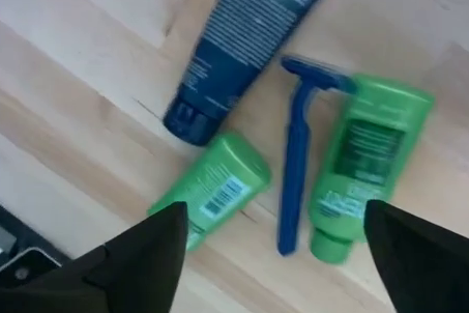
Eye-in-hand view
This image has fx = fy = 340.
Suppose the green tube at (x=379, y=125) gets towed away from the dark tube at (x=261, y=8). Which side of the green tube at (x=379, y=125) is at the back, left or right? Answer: left
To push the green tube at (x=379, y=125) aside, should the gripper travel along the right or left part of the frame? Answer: right
